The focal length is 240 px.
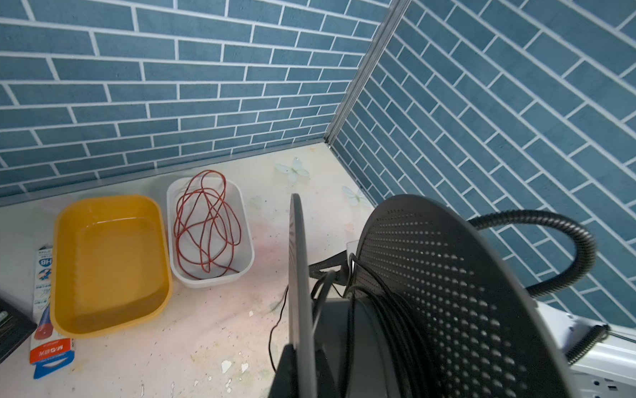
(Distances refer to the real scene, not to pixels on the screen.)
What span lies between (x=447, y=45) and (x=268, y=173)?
57.4cm

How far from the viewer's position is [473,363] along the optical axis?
0.087 metres

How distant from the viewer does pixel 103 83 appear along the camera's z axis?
424mm

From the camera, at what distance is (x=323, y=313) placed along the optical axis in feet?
0.426

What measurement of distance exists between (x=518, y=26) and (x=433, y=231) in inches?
27.12

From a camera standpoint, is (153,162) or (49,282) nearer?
(49,282)

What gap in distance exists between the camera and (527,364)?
70 mm

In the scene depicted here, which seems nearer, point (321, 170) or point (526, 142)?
point (526, 142)

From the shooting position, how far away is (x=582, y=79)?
1.718ft

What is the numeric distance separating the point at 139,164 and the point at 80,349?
39.2cm

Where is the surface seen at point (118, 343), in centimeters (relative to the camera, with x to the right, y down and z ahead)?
(-35.0, 23.5, 38.1)

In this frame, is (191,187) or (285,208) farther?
(285,208)

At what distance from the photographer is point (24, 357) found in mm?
324

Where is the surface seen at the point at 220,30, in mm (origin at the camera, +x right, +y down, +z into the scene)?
(-197, -310, 485)

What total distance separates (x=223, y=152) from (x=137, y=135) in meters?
0.238

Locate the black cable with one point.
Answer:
(386, 314)

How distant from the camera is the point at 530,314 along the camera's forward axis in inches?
2.76

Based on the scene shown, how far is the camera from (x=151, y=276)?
18.01 inches
